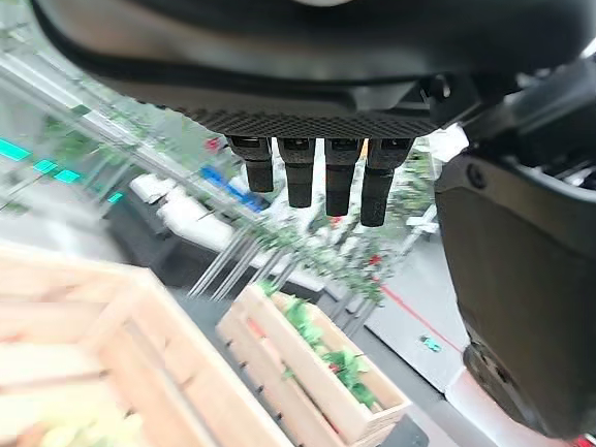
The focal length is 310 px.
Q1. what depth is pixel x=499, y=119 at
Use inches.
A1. Depth: 2 in.

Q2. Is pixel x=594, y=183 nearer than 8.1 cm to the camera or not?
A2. Yep.

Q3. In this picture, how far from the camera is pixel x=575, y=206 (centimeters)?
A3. 5 cm or so.

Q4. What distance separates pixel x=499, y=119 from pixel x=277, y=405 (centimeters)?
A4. The distance is about 67 cm.

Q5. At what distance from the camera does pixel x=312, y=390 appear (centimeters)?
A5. I'd say 59 cm.

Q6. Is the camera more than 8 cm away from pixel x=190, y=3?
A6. Nope.

